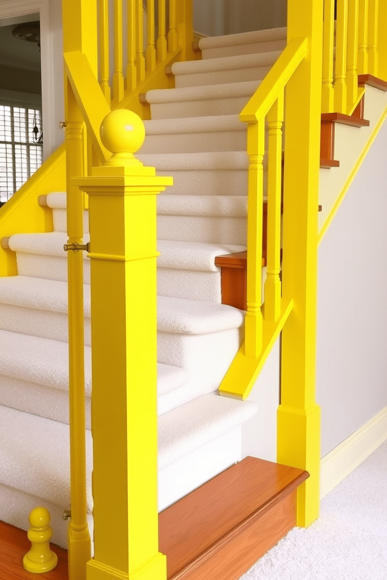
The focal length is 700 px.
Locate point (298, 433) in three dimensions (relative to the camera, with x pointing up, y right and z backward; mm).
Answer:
(-497, 364, -2457)

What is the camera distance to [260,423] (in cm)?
240

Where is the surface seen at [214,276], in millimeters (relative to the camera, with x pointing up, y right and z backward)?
(48, 73, -2402)

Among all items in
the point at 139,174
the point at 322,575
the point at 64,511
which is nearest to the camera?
the point at 139,174

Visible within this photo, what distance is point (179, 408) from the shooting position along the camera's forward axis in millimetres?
2168

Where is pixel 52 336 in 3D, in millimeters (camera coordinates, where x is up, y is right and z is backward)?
(-167, -509, -2506)

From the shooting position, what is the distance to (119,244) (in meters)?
1.41

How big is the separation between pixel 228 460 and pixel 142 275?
101 cm

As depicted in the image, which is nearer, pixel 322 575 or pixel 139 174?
pixel 139 174

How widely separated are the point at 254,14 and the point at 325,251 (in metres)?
2.84

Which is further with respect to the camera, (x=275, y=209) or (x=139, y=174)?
(x=275, y=209)

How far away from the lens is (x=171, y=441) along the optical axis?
190cm

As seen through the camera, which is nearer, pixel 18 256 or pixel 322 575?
pixel 322 575

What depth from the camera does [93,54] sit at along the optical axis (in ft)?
5.81

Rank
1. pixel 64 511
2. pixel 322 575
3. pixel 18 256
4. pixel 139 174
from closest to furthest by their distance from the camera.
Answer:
pixel 139 174
pixel 64 511
pixel 322 575
pixel 18 256

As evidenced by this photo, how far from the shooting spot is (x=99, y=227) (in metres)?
1.44

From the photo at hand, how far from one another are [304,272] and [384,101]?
3.92 ft

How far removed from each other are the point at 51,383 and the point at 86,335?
0.31m

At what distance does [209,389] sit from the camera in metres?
2.30

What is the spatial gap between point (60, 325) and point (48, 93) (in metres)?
1.58

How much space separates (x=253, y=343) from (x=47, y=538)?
3.01 ft

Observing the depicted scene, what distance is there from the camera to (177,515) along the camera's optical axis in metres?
1.95

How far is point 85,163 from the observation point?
1.69m
